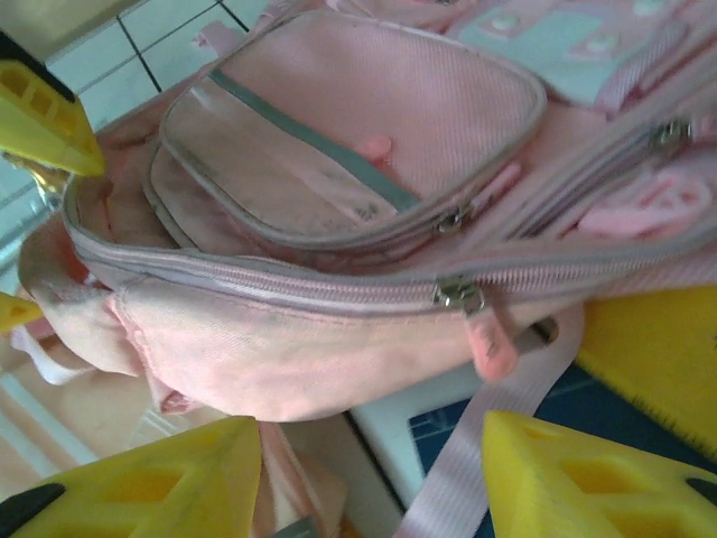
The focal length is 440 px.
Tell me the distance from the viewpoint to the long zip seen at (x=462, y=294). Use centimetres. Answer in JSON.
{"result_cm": 13.0}
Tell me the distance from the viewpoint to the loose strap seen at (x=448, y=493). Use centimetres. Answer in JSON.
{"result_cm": 17.5}
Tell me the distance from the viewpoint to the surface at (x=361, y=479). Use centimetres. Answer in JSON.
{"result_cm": 20.0}
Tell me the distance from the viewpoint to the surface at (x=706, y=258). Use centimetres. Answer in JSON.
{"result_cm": 15.5}
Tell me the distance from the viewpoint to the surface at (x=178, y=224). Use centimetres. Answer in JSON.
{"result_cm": 20.9}
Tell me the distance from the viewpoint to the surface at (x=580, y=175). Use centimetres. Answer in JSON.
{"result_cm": 17.3}
